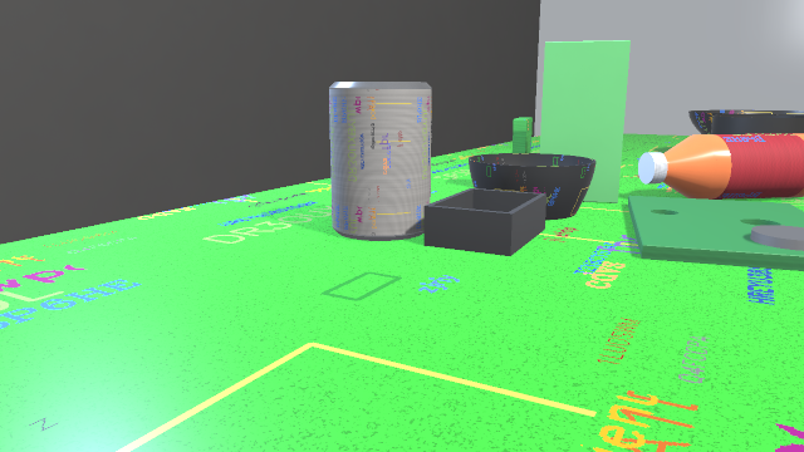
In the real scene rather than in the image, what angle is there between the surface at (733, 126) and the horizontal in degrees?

90

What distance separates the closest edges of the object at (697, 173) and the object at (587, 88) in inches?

0.8

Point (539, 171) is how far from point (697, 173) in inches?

7.5

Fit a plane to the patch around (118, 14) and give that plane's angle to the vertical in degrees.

0

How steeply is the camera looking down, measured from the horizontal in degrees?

12

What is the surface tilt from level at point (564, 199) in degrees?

70

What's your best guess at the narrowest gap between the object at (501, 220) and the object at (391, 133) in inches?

0.4

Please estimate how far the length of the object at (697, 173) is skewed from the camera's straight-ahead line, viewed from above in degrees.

82

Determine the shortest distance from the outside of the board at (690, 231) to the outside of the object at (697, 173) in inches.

0.9

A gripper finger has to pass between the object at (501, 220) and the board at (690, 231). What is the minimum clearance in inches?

2.6

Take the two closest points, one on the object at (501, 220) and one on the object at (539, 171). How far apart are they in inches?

0.7

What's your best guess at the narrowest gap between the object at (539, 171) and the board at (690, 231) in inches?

1.5

